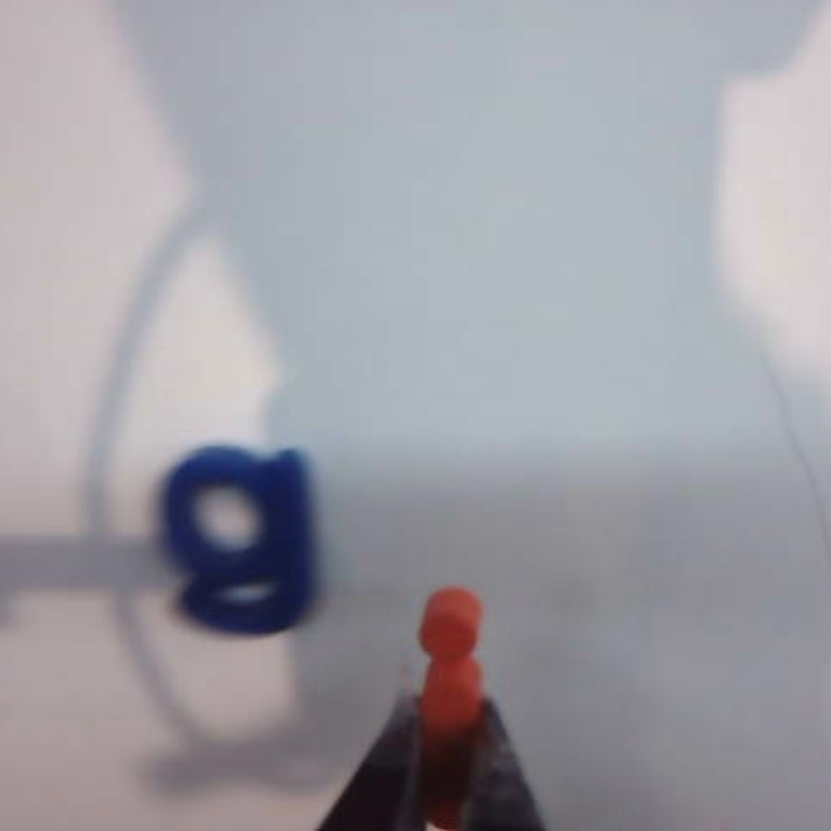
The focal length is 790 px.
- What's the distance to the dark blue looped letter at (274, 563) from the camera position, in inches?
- About 5.0 in.
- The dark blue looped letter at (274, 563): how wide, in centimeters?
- About 2.3 cm.
